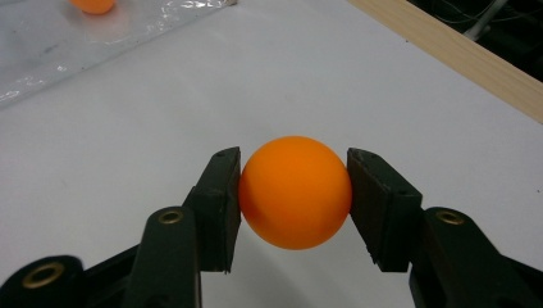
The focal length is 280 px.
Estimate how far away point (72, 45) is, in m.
0.223
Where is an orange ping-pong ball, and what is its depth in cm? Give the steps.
Location: (295, 181)
Edges: (295, 136), (295, 248)
Size in pixels = 248 - 136 = 112 px
True size ≈ 3.4 cm
Distance = focal length · true size / size in pixels = 280 · 3.4 / 112 = 8.5 cm
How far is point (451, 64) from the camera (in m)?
0.292
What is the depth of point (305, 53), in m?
0.246
